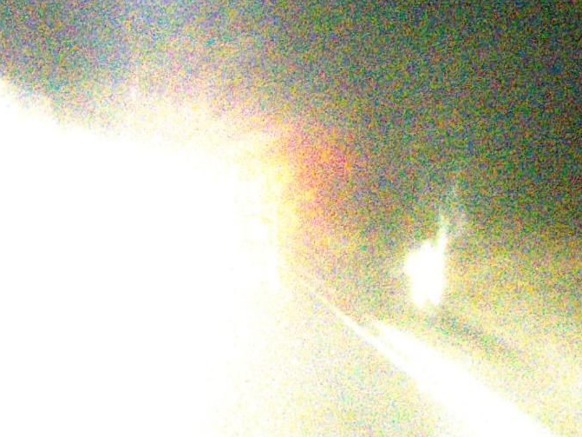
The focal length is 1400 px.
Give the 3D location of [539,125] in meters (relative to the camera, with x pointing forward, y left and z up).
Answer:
(30.72, -5.43, 1.93)

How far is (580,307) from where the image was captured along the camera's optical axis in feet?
59.1

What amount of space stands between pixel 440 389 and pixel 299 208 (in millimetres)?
19248

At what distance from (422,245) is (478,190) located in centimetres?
1731

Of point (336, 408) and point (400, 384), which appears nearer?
point (336, 408)

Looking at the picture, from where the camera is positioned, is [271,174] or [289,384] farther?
[271,174]

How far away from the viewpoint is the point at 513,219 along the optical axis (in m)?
34.9

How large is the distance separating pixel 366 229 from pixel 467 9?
697 inches

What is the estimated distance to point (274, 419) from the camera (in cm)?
986

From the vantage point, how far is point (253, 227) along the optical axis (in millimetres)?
31082

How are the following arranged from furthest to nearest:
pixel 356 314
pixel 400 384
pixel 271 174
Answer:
pixel 271 174 → pixel 356 314 → pixel 400 384

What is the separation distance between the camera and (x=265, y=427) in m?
9.49

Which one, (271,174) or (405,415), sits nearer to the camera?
(405,415)

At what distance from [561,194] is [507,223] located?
12.1 feet

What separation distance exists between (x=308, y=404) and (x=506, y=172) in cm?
2579

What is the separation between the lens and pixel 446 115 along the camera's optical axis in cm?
4106

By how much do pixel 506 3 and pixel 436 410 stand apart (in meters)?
27.4

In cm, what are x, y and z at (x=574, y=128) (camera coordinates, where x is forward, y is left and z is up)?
(2708, -545, 165)

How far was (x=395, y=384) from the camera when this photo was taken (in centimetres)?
1137

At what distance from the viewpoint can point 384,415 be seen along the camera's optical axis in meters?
10.1

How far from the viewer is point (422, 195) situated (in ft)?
63.2

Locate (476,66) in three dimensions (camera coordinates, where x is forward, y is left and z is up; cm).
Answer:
(3653, -481, 376)

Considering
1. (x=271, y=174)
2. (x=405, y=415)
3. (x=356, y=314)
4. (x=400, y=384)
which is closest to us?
(x=405, y=415)
